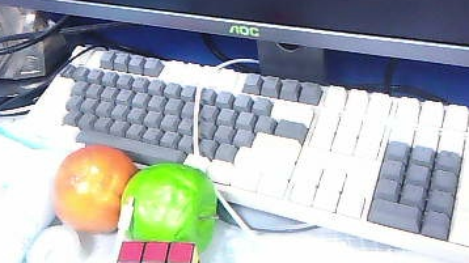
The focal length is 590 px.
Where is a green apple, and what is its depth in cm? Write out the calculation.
Position in the image: (174, 198)
Edge pixels: (122, 195), (215, 211)
Span in the image = √((215 − 122)² + (211 − 195)²) = 94 px
True span ≈ 7.7 cm
Distance from the camera = focal length × true span / span in the image = 590 × 7.7 / 94 = 48.3 cm
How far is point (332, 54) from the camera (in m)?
0.573
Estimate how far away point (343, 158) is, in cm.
50.8
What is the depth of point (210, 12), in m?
0.456
